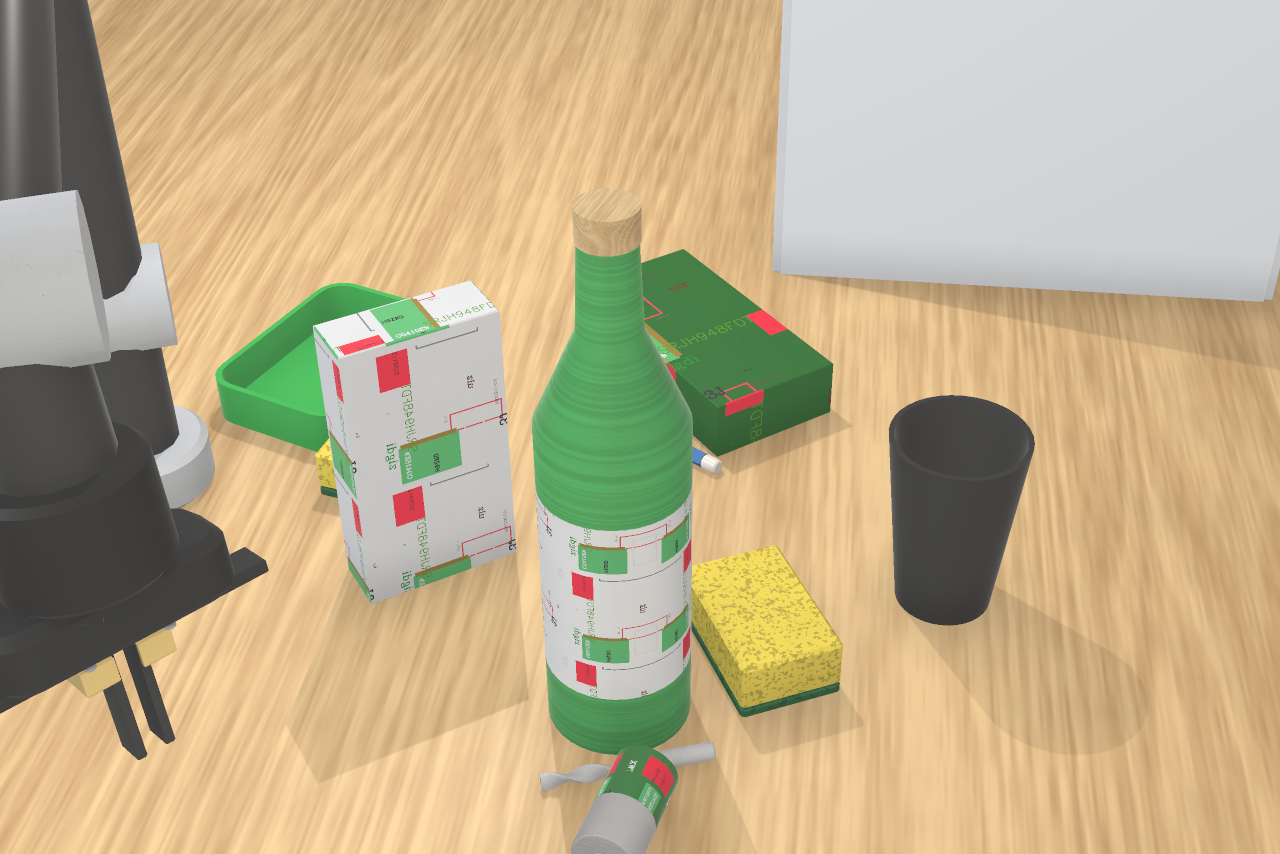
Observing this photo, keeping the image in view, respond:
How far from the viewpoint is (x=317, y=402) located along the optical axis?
1140 millimetres

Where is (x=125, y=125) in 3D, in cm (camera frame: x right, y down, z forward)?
(-44.6, -26.1, 148.6)

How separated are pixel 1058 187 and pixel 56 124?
0.755 m

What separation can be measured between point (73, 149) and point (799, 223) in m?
0.536

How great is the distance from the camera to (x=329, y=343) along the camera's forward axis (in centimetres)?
89.3

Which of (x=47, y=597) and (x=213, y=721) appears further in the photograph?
(x=213, y=721)

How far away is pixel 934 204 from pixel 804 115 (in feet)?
0.378

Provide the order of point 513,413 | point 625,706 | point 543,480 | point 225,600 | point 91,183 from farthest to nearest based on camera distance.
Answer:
point 513,413, point 225,600, point 91,183, point 625,706, point 543,480

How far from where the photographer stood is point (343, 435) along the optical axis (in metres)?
0.920

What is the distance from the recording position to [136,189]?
1391mm

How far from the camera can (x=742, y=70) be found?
1563 mm

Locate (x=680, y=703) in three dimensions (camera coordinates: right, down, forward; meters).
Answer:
(0.021, 0.144, 0.889)

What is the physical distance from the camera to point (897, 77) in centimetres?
117.0

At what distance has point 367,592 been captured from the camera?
0.981 meters

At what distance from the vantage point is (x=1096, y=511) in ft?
3.421

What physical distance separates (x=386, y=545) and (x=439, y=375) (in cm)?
11.0

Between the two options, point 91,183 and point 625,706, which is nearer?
point 625,706
